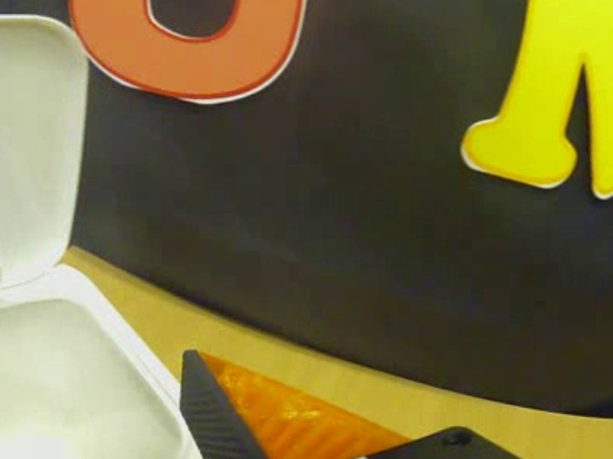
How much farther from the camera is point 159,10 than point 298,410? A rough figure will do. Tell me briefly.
It's 0.35 metres farther away.

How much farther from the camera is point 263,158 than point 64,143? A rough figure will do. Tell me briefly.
It's 0.26 metres farther away.

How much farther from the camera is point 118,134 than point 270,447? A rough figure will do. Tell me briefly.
It's 0.44 metres farther away.

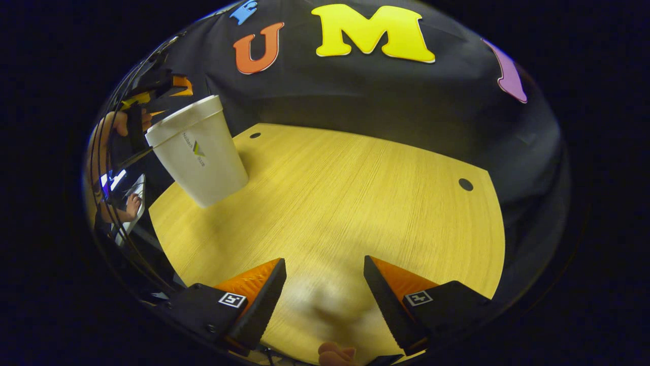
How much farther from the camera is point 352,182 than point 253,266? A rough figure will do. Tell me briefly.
It's 0.14 metres farther away.

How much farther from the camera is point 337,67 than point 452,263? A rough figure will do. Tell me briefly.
It's 0.17 metres farther away.

